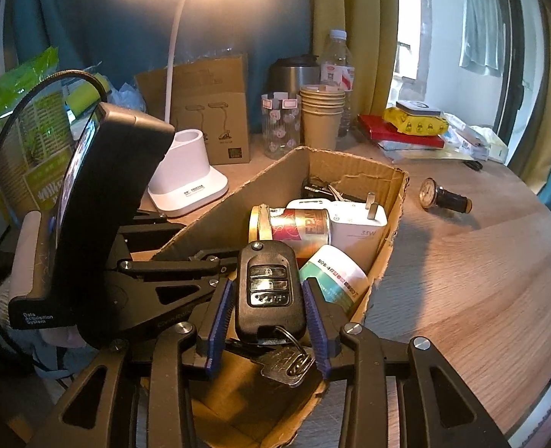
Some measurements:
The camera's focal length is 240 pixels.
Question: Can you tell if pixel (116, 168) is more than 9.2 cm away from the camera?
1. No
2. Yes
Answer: 1.

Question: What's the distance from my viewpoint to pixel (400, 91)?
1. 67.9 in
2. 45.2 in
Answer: 1.

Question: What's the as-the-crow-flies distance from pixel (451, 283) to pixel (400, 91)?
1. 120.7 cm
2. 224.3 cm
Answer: 2.

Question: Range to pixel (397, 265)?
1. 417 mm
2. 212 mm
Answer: 2.

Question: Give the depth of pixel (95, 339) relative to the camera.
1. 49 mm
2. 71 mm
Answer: 2.

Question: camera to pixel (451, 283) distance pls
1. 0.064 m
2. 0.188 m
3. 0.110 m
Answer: 2.

